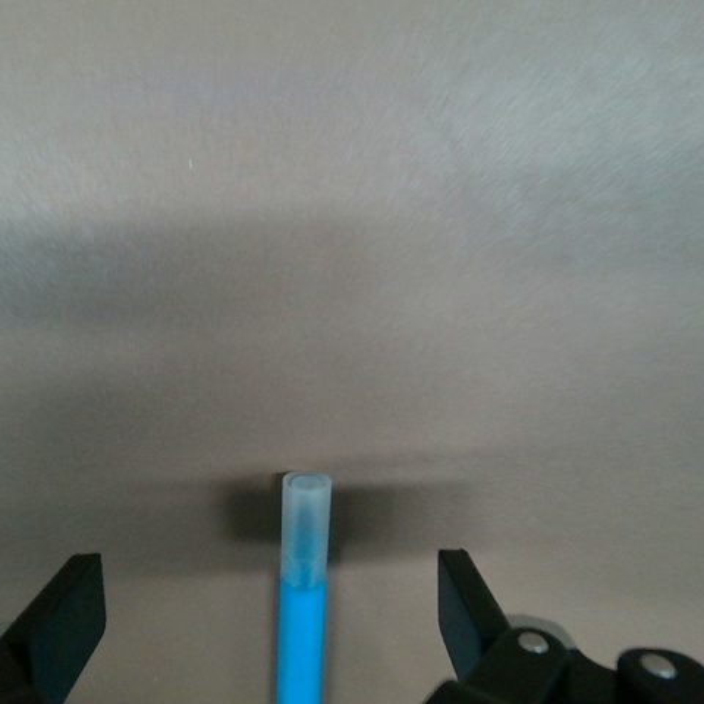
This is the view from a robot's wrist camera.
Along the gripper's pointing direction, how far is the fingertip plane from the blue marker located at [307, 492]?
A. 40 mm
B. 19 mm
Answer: B
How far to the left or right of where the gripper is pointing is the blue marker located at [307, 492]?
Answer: 11 mm to the right
